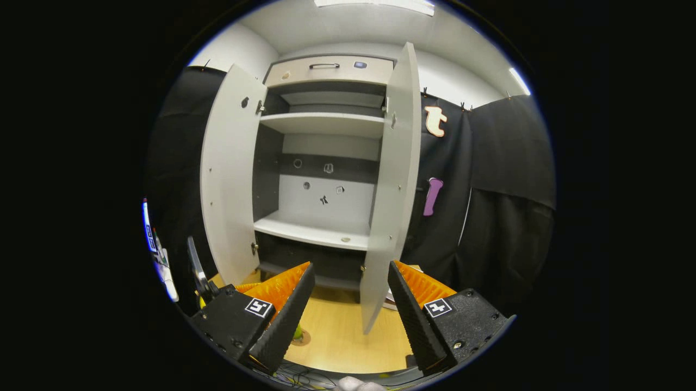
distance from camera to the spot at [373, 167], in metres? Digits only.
0.770

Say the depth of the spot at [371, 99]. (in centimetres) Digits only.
52.3

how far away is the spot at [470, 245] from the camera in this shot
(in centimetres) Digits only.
92.7

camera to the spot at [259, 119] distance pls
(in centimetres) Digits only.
46.1

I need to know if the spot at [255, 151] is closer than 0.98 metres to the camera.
Yes.

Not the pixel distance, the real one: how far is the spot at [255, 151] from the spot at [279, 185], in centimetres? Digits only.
31.5

